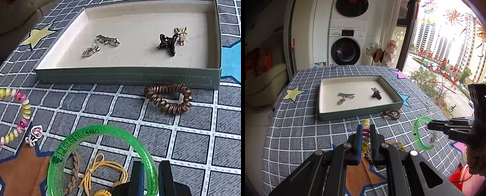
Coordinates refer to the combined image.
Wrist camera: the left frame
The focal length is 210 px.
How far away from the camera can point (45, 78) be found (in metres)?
0.341

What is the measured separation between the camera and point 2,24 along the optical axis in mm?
1287

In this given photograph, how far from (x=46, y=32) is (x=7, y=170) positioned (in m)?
0.371

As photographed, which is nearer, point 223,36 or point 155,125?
point 155,125

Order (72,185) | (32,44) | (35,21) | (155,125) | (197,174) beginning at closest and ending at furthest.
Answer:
(197,174) → (72,185) → (155,125) → (32,44) → (35,21)

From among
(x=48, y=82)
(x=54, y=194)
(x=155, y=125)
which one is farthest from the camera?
(x=48, y=82)

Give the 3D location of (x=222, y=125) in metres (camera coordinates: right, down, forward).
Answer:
(0.114, 0.029, 0.213)

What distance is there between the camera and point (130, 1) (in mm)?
410

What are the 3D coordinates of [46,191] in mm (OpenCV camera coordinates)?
(-93, 110, 223)

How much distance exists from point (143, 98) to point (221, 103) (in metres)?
0.100

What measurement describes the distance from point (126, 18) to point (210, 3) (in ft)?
0.572

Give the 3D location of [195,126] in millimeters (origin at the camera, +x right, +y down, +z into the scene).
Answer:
(83, 32, 221)

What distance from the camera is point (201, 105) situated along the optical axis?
0.779ft

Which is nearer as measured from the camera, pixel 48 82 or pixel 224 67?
pixel 224 67

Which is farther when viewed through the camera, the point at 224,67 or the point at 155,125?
the point at 224,67

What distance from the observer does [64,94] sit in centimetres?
32.1

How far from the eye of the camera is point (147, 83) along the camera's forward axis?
27.6 centimetres

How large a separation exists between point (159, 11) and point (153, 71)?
0.209 m

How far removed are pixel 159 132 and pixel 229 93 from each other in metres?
0.104

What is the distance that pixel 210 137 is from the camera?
0.207m

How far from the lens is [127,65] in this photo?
316 millimetres

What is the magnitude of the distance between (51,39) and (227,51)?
382 mm

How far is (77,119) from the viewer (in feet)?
0.912
